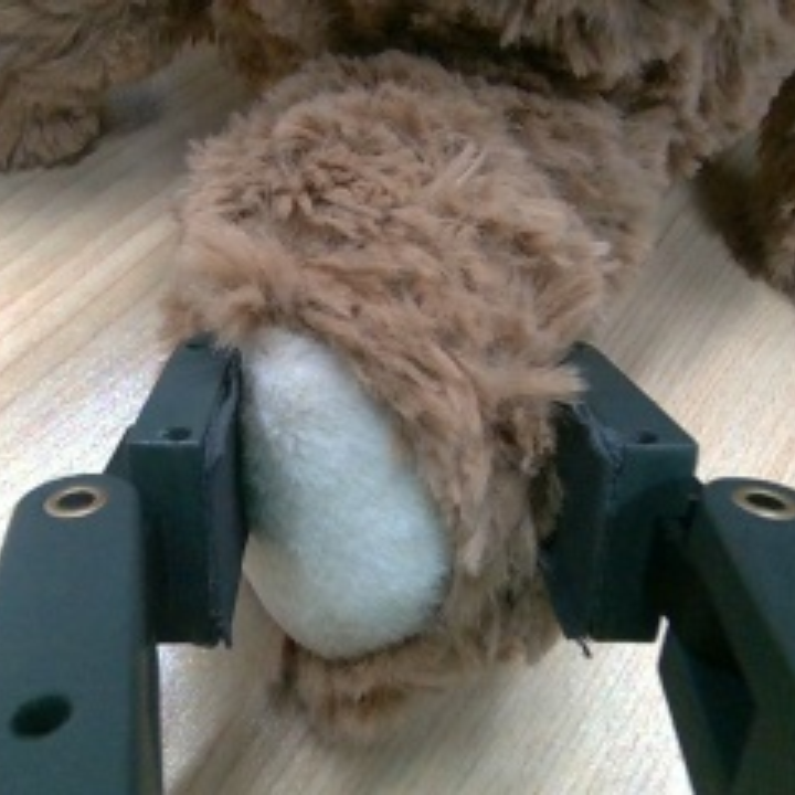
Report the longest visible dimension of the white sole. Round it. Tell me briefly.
At its longest, the white sole measures roughly 4 cm.

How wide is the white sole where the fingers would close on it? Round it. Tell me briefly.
A gripper closing on the white sole needs an opening of about 2 cm.

